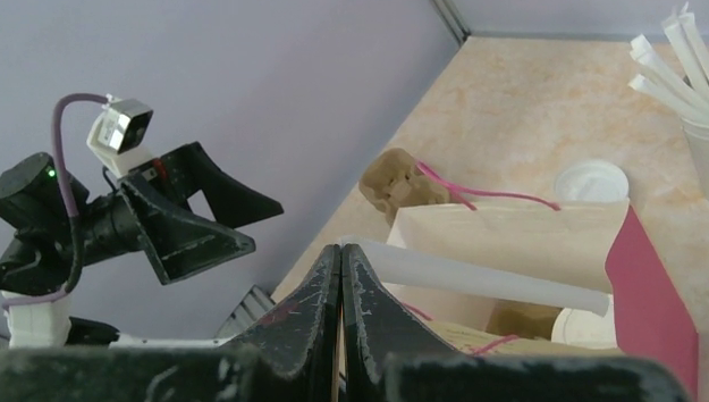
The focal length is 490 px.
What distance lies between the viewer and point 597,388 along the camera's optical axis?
3.2cm

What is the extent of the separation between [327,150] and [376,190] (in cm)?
20.1

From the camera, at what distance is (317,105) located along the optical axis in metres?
0.988

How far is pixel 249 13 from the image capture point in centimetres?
85.9

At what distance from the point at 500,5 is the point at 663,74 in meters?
0.555

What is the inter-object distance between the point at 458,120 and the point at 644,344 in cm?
63.1

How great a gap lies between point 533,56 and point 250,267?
695 millimetres

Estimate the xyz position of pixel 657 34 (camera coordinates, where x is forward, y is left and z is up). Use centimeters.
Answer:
(77.2, -48.9, 26.8)

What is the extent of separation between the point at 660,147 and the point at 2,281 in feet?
2.623

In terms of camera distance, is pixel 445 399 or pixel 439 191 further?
pixel 439 191

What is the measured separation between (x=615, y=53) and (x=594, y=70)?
1.66 inches

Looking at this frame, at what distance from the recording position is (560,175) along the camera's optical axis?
2.240ft

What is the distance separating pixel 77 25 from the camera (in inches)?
28.81

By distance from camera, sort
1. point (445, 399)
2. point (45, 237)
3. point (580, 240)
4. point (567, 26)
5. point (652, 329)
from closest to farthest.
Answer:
point (445, 399)
point (652, 329)
point (580, 240)
point (45, 237)
point (567, 26)

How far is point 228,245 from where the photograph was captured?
41.9 centimetres

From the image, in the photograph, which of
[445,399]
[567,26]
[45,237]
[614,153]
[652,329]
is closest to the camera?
[445,399]

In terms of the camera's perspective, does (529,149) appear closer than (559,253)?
No

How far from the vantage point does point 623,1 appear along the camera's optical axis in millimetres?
770

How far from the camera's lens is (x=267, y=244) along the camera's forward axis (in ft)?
3.358

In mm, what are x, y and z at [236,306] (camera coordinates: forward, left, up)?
(1025, 244, -216)

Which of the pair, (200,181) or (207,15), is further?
(207,15)

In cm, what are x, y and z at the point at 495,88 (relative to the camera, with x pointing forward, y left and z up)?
(92.5, -26.8, 21.5)

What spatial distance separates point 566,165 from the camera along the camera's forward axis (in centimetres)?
73.1
